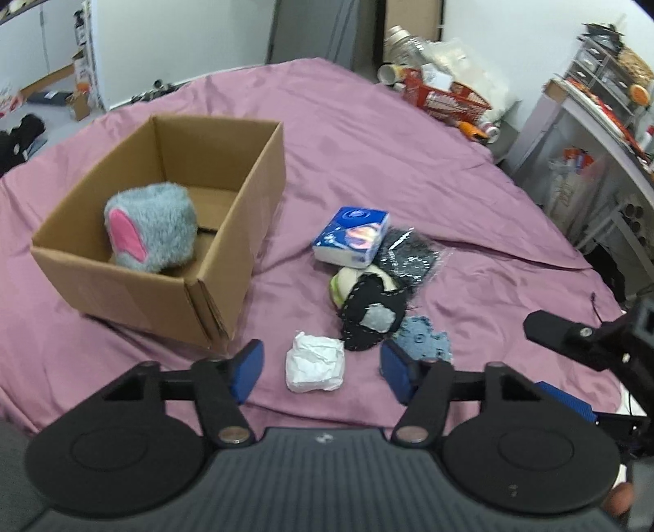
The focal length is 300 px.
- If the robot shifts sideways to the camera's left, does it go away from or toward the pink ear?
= toward
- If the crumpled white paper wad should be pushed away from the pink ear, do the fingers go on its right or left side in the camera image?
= left
